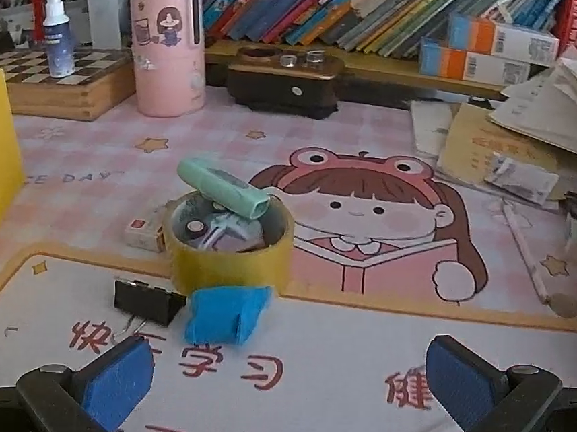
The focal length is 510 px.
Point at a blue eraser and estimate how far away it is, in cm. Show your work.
Pixel: (227, 311)
Edges: (188, 315), (261, 315)
Size in the image = 261 − 188 = 73 px
True size ≈ 4.3 cm
Depth = focal length × true size / size in the image = 510 × 4.3 / 73 = 30.0 cm
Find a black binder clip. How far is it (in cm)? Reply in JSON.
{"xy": [147, 301], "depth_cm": 30.4}
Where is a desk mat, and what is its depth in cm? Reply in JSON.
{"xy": [346, 402], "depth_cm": 26.2}
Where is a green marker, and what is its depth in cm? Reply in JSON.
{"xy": [225, 187], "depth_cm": 33.2}
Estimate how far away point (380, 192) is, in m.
0.441
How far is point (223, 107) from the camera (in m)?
0.587
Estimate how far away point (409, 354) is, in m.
0.291
